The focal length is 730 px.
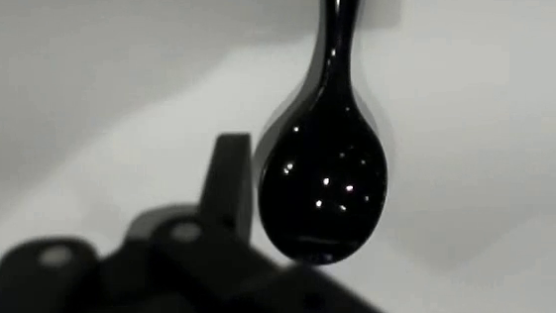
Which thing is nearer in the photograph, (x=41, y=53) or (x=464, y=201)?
(x=41, y=53)

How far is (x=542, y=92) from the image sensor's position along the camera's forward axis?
303 millimetres

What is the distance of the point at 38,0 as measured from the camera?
0.259 metres

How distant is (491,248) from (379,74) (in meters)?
0.111

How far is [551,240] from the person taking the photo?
0.348 metres

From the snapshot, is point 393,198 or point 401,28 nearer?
point 401,28

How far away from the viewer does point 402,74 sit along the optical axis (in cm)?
28.9

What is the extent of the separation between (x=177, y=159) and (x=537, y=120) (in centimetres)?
15.4

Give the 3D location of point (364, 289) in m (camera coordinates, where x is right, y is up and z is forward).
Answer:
(0.040, -0.061, 0.343)

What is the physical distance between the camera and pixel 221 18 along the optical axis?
10.75 inches

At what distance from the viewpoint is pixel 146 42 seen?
0.274 meters

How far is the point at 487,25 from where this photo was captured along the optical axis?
11.06 inches

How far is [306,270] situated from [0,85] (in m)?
0.207

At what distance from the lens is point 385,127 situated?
30.1 centimetres

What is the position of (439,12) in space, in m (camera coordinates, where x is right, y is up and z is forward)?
(0.063, 0.056, 0.276)

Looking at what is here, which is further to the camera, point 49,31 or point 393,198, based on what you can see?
point 393,198

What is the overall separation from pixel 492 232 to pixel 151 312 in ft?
0.827

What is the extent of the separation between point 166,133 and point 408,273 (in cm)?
13.2

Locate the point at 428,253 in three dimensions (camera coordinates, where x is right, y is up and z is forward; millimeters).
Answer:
(69, -44, 338)

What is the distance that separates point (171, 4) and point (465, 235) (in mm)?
171

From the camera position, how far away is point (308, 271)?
0.100 meters
